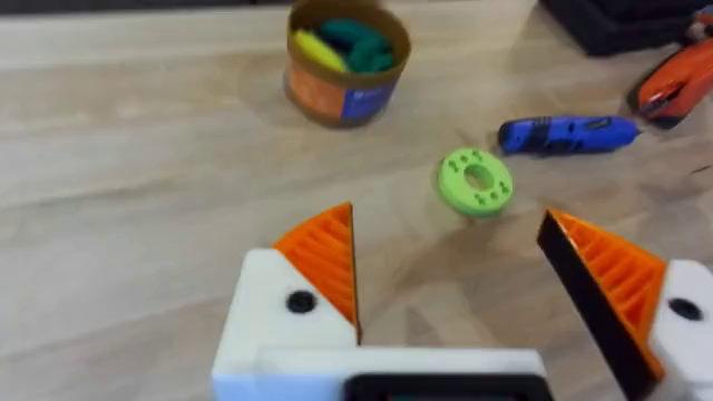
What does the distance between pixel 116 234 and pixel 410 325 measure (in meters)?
0.29

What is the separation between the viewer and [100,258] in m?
0.36

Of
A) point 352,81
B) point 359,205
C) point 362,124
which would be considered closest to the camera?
point 352,81

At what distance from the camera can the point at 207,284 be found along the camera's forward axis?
37.1 cm

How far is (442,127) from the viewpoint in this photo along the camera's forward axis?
0.53m

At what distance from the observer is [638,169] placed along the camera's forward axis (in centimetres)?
57.2

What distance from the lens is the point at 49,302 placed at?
33.7cm

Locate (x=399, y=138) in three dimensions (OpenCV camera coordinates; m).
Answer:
(0.058, -0.083, 0.509)

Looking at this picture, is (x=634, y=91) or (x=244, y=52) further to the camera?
(x=634, y=91)

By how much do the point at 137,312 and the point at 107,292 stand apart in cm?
3.2

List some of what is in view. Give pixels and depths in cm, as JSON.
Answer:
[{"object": "blue label", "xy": [368, 98], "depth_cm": 44.7}]

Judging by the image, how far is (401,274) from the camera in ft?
1.37

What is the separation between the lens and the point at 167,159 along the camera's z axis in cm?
42.7

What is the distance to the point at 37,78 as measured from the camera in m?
0.45

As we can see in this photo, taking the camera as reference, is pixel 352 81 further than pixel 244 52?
No

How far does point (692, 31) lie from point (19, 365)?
109.2 centimetres

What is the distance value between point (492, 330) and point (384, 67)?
11.84 inches

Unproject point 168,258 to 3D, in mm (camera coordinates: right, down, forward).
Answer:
(-171, 50, 375)
